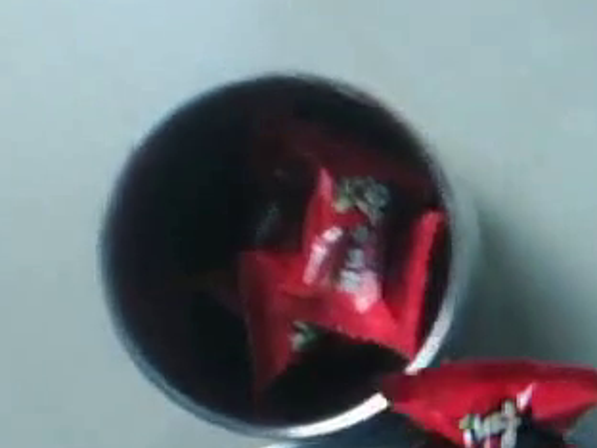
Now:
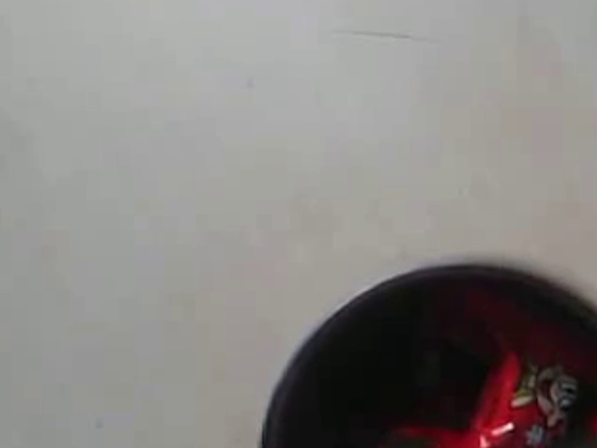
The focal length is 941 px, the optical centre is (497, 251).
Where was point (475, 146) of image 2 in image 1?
[283, 14]
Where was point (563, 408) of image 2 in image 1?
[380, 209]
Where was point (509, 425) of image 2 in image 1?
[333, 227]
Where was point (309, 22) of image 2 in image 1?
out of view
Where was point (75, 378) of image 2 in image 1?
out of view
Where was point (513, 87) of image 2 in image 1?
out of view
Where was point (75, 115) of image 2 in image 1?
out of view
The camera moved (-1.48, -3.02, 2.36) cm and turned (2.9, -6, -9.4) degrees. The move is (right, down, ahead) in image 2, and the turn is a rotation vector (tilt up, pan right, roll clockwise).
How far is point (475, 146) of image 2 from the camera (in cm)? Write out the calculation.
Match in image 1: (283, 14)
Lens distortion: small
Without the rotation = (283, 14) rotated by (-2.9, 6, 9.4) degrees = (422, 44)
Disparity in y = 44 - 146 = -102 px
Pixels from centre = 44 - 251 = -207 px
Depth = (focal length * move down - pixels from centre * move ahead) / disparity = (941 * (-3.02) - (-207) * 2.36) / (-102) = (-2841.82 - (-488.52)) / (-102) = -2353.3 / (-102) = 23.1 cm
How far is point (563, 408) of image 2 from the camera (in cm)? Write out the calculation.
Match in image 1: (380, 209)
Lens distortion: small
Without the rotation = (380, 209) rotated by (-2.9, 6, 9.4) degrees = (483, 246)
Disparity in y = 246 - 408 = -162 px
Pixels from centre = 246 - 251 = -5 px
Depth = (focal length * move down - pixels from centre * move ahead) / disparity = (941 * (-3.02) - (-5) * 2.36) / (-162) = (-2841.82 - (-11.8)) / (-162) = -2830.02 / (-162) = 17.5 cm
